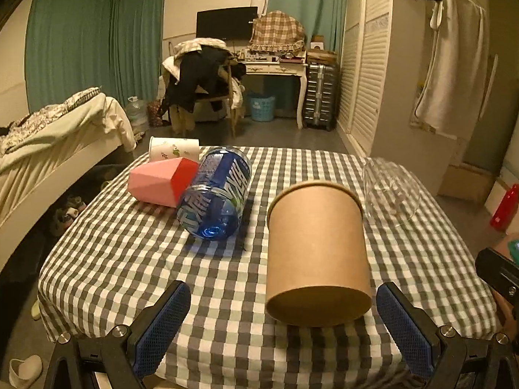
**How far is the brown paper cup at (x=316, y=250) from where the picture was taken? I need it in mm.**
136

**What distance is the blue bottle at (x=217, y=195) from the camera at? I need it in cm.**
20

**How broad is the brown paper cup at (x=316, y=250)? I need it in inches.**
3

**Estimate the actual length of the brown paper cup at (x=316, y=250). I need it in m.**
0.11

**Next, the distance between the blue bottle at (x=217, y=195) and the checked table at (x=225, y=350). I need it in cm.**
13

